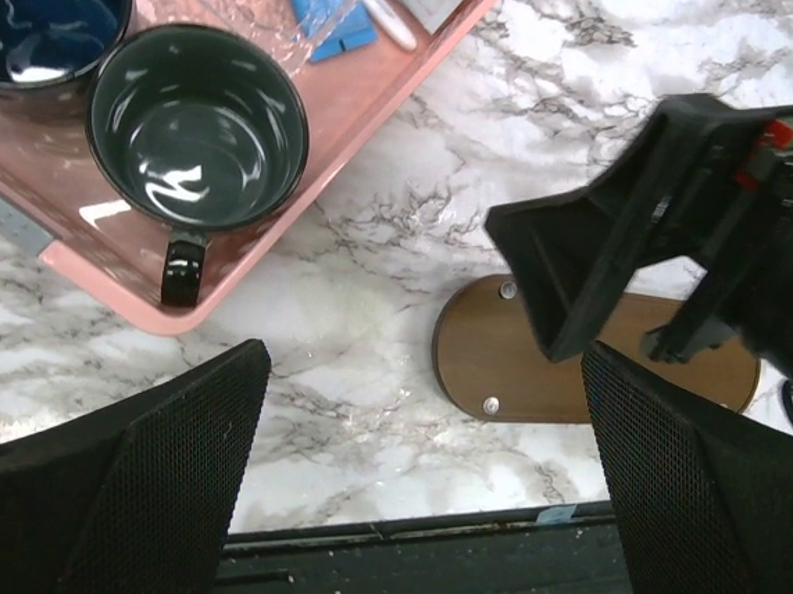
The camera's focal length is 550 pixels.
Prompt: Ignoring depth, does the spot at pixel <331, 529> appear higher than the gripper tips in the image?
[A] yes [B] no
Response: [B]

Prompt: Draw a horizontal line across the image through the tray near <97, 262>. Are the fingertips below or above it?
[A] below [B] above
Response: [A]

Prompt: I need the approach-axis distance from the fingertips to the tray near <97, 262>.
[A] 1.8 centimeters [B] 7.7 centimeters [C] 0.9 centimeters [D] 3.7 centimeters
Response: [B]

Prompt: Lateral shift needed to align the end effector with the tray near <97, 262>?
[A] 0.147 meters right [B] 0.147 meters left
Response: [B]

